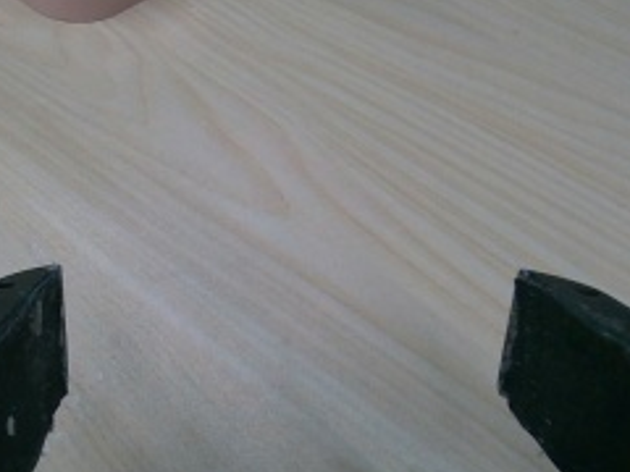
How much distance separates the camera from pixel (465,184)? 18.4 cm.
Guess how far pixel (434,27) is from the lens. 23.4 cm.
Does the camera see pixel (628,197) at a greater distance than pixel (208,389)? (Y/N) Y.
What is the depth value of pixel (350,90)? 20.2 cm.
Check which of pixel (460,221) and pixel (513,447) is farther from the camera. Pixel (460,221).
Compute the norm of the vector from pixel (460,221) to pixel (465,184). 1.5 cm.
